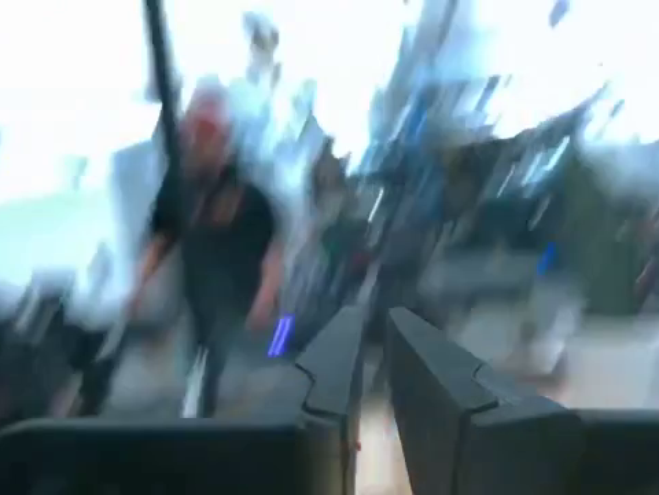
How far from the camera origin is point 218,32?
71.50 inches

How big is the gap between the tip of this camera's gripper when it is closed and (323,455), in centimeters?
7.2

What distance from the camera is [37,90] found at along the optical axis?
1.52 meters

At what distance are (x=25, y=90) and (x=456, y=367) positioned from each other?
1870 millimetres

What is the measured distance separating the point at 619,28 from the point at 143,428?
2.32 m

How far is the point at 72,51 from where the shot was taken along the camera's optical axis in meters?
1.55

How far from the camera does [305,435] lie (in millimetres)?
35

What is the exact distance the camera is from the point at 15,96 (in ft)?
4.95

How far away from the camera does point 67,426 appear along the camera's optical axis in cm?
3.5

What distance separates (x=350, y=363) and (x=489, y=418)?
0.02 m

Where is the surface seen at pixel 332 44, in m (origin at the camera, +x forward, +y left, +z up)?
(1.860, -0.014, 0.845)

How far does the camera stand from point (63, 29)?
5.090 feet

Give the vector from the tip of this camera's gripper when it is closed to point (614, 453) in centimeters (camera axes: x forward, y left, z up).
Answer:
(-7.3, -1.2, 0.2)

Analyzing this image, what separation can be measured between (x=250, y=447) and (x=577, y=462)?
0.097ft

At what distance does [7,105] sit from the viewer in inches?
59.03

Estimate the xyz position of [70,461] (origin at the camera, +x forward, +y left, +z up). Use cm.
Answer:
(3.5, 2.1, -1.7)

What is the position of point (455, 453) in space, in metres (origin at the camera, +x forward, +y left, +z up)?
(0.067, -0.019, -0.031)

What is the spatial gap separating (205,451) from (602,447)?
0.108 feet

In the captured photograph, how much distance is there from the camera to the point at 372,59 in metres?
1.85
